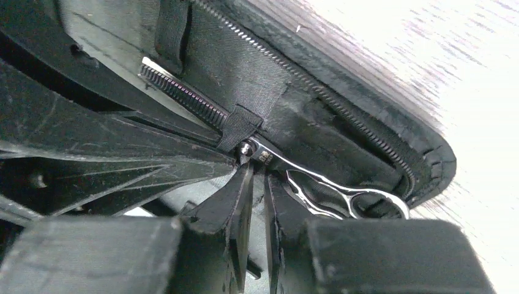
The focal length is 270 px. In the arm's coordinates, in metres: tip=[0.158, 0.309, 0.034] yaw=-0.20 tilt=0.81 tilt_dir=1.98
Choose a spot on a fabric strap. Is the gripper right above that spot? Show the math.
Fabric strap: at (237, 127)
Spot straight below the gripper: (256, 177)
Error right in the picture ≈ -0.009 m
Error up in the picture ≈ 0.028 m
Picture right, in the arm's axes = (cos(yaw), sin(yaw)) = (cos(-0.20), sin(-0.20)) = (0.980, -0.199)
Picture up, in the arm's axes = (-sin(yaw), cos(yaw)) = (0.199, 0.980)
Move = error right * picture right + error up * picture up = -0.009 * (0.980, -0.199) + 0.028 * (0.199, 0.980) = (-0.003, 0.029) m
New position = tip + move = (0.158, 0.309) + (-0.003, 0.029) = (0.155, 0.338) m
Length of the move = sqrt((-0.003)^2 + 0.029^2) = 0.029 m
Lined up (within 0.02 m)? 0.029 >= 0.02, so no
